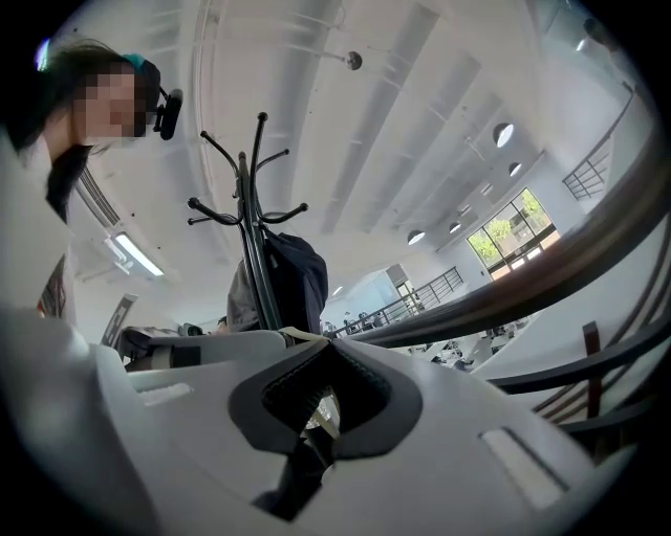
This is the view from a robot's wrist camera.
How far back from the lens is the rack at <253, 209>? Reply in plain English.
About 0.32 m from the camera.
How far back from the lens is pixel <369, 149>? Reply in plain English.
About 2.75 m from the camera.
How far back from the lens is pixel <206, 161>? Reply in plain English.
About 1.54 m from the camera.
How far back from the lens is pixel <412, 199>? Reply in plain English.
About 4.33 m from the camera.
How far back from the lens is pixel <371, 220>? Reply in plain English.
About 4.85 m from the camera.
